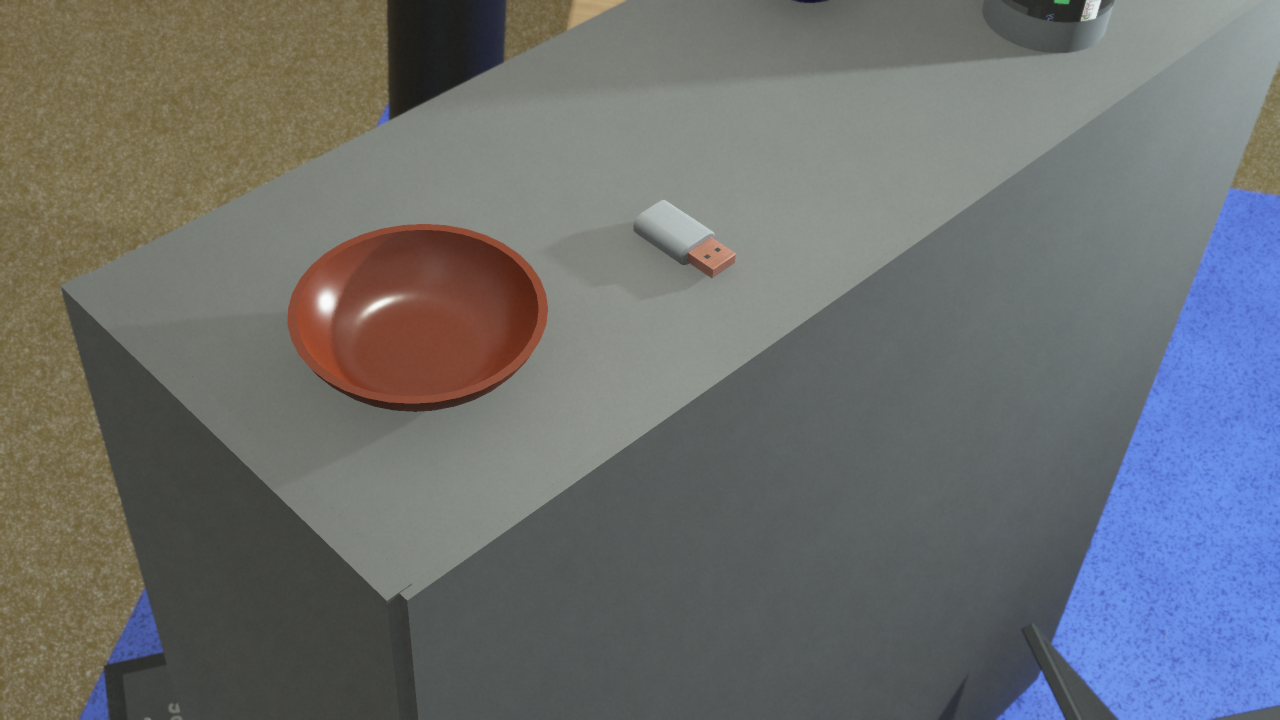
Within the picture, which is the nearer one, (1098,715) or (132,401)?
(132,401)

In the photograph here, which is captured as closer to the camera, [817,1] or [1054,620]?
[817,1]

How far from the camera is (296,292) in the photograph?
0.524 meters

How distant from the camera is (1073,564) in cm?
103.3

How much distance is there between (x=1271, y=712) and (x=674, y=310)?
74.7cm

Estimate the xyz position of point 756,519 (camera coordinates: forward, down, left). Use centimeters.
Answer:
(62.1, 6.0, -4.4)

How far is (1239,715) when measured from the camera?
1117 millimetres

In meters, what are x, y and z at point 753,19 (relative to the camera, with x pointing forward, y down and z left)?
(0.681, -0.141, -0.047)

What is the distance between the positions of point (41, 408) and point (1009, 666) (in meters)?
1.825

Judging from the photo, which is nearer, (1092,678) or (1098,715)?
(1098,715)

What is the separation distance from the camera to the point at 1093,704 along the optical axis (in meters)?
1.005

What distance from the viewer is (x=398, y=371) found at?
20.70 inches

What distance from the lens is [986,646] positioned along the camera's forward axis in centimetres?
98.7

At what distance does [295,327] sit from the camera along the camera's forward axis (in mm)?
513

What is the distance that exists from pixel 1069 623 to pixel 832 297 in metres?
0.692

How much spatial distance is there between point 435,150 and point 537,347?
11.0 centimetres

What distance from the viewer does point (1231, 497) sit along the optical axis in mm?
1270

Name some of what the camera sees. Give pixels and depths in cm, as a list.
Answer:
- bowl (417, 316): 54.4 cm
